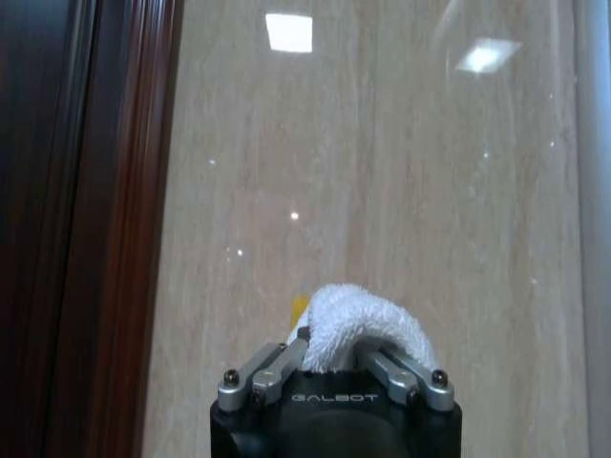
Say the depth of the surface at <165, 90>. about 36.1 centimeters
Give me the range from the camera to the surface at <557, 134>. about 37.9 centimeters
Give the depth of the surface at <328, 75> relative to the camera. about 38.3 centimeters
